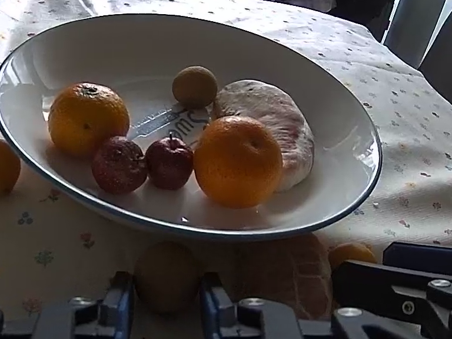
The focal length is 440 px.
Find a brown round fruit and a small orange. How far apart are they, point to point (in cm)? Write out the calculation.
Brown round fruit: at (119, 166), depth ≈ 19.5 cm
Small orange: at (237, 156), depth ≈ 19.1 cm
Gap in the image plane ≈ 5.2 cm
Depth gap = 19.5 − 19.1 = 0.4 cm
Distance = √(gap in the image plane² + depth gap²) = √(5.2² + 0.4²) = 5.2 cm
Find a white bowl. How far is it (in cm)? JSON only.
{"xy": [136, 55], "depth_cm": 28.6}
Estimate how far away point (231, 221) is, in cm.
19.7
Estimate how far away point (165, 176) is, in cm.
20.7
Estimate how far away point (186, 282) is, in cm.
14.6
